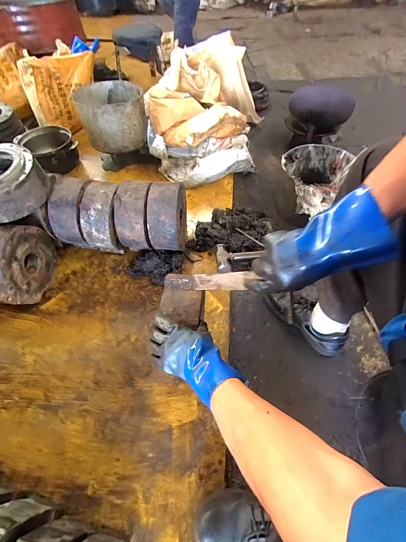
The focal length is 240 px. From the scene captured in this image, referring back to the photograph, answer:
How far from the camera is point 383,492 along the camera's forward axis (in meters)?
0.174

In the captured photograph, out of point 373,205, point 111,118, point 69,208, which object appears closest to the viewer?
point 373,205

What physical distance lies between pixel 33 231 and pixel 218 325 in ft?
1.975

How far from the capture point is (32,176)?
0.638 metres

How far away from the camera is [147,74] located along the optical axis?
1.857 metres

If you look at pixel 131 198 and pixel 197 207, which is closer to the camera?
pixel 131 198

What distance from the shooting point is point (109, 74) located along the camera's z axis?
1.686m

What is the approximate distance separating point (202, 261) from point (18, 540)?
724 millimetres

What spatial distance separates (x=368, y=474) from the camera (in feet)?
0.696

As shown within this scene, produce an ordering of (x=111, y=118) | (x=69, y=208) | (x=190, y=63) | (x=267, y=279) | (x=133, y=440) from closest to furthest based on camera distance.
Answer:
1. (x=267, y=279)
2. (x=133, y=440)
3. (x=69, y=208)
4. (x=111, y=118)
5. (x=190, y=63)

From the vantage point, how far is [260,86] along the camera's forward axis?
1.478 m

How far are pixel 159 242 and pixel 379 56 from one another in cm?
239.9

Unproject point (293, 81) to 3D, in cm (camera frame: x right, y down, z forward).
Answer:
(64.9, -136.6, 177.8)

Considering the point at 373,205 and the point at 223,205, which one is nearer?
the point at 373,205

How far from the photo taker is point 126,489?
1.696 feet

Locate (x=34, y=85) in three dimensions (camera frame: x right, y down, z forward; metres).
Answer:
(-0.748, -0.824, 1.094)

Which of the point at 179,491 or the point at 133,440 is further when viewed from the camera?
the point at 133,440

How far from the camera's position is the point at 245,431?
275 millimetres

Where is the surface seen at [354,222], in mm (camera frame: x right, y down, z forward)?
(197, -63, 318)

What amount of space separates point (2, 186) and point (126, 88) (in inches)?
29.77

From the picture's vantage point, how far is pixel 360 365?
25.98 inches

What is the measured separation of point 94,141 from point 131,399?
3.160ft

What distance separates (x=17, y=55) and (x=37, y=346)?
1398mm
